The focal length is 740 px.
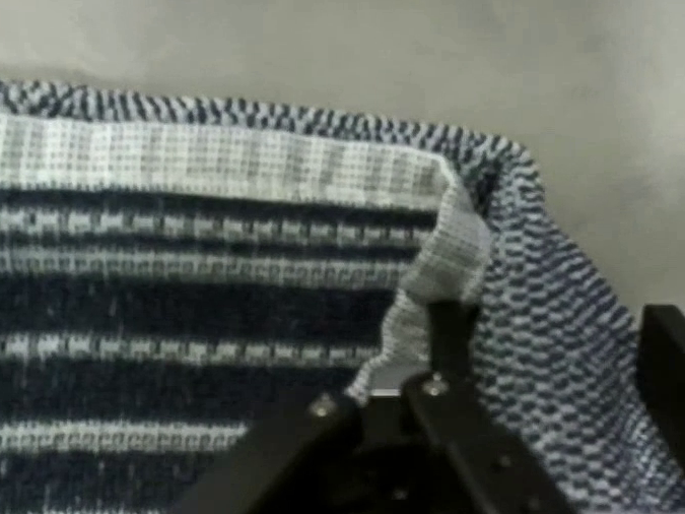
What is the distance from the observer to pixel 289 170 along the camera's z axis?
6.32 inches

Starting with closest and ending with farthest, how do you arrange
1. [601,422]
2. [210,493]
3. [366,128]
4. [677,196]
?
[210,493] < [601,422] < [366,128] < [677,196]

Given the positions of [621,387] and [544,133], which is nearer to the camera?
[621,387]

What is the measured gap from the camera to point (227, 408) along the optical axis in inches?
6.69

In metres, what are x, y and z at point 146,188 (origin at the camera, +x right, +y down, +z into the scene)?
(-0.040, -0.014, 0.160)

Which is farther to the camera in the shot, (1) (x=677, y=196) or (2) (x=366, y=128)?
(1) (x=677, y=196)

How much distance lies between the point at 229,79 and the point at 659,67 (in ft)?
0.35

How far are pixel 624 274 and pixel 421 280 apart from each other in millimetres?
67

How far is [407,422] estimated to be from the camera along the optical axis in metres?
0.12

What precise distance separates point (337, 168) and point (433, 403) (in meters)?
0.06

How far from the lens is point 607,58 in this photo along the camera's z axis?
184 millimetres

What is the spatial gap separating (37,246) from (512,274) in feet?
0.33

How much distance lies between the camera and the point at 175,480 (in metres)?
0.17

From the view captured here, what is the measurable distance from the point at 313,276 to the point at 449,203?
0.113 feet

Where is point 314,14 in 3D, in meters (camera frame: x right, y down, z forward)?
(-0.006, -0.057, 0.178)

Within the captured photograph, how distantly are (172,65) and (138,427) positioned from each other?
82 millimetres

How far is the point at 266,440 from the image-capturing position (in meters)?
0.11

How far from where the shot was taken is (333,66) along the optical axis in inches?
7.06

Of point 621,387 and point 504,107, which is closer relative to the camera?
point 621,387

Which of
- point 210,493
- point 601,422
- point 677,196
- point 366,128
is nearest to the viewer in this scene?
point 210,493

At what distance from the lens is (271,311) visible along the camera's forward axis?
167mm

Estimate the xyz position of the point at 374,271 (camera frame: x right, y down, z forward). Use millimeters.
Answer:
(7, 3, 166)

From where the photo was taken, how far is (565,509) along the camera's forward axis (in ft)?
0.28
